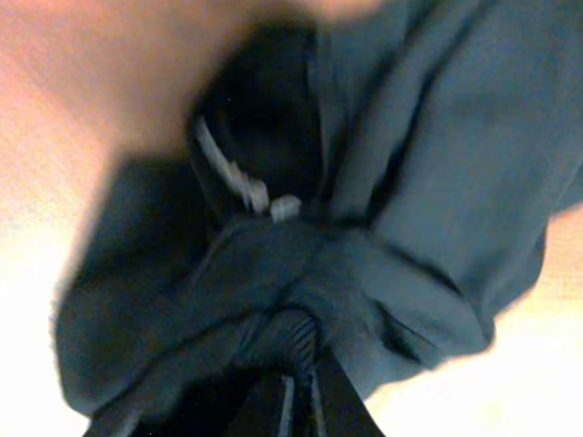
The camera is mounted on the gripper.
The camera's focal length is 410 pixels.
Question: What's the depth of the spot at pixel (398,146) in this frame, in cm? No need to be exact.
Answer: It's roughly 22 cm from the lens.

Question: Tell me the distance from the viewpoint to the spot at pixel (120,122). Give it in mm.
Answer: It's about 208 mm away.

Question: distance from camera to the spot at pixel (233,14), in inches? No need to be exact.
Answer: Close to 9 in.

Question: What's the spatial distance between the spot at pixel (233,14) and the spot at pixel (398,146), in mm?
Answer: That's roughly 113 mm.

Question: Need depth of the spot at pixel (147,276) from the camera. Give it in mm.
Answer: The spot at pixel (147,276) sits about 195 mm away.

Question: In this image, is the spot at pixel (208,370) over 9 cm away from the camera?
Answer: Yep.

